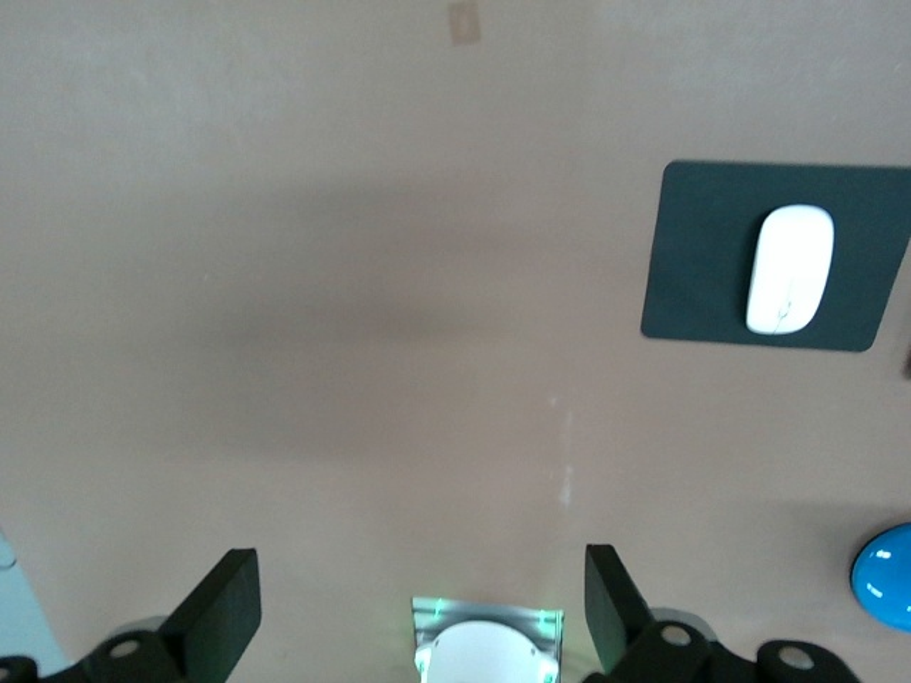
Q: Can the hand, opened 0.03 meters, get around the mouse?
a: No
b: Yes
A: a
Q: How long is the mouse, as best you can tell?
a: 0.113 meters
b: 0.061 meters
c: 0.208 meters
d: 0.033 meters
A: a
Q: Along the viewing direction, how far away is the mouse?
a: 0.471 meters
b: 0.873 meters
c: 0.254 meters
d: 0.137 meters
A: a
